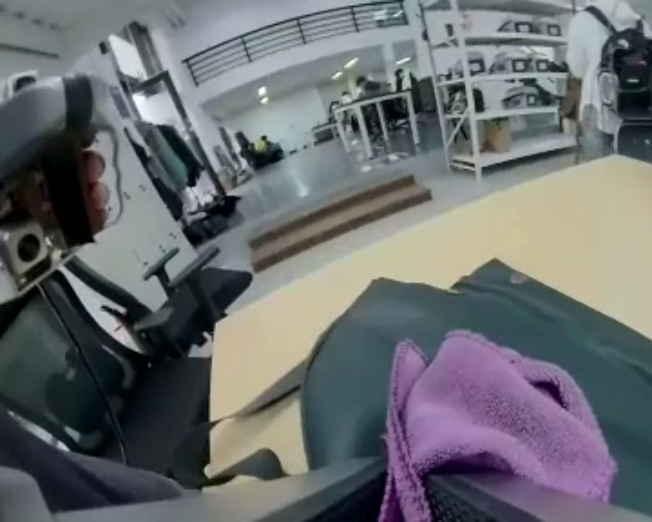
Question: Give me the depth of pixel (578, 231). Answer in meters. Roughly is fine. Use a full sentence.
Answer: Pixel (578, 231) has a depth from the camera of 0.28 meters.

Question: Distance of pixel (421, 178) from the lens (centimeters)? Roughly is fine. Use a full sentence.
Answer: The depth of pixel (421, 178) is 303 centimeters.

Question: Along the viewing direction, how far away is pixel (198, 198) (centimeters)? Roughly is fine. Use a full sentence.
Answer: Seen from the camera, pixel (198, 198) lies at a depth of 379 centimeters.

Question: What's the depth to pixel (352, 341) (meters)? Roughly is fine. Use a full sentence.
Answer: Pixel (352, 341) sits 0.20 meters from the camera.

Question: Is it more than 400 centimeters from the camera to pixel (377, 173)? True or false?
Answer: False.

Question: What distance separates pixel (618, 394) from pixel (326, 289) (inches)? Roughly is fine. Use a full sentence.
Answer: distance from pixel (618, 394) to pixel (326, 289) is roughly 14 inches

